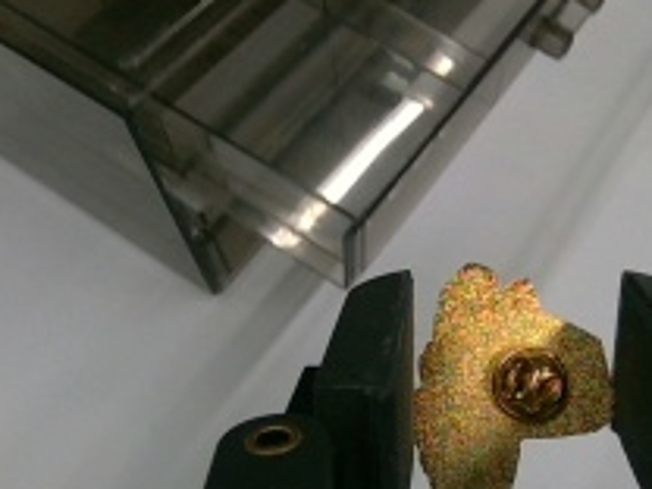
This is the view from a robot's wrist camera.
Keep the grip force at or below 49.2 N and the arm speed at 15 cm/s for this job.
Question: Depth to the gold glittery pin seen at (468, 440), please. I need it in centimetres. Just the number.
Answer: 8.4

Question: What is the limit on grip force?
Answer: 49.2 N

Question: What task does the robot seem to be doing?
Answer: Moving a small item near a container

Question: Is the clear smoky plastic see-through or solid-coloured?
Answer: The smoky plastic is see-through.

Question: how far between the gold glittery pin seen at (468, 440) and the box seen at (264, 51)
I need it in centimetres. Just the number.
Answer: 15.3

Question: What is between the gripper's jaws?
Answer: A gold-coloured pin

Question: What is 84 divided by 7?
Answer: 84 divided by 7 is 12.

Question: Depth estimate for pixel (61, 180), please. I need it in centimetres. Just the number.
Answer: 26.8

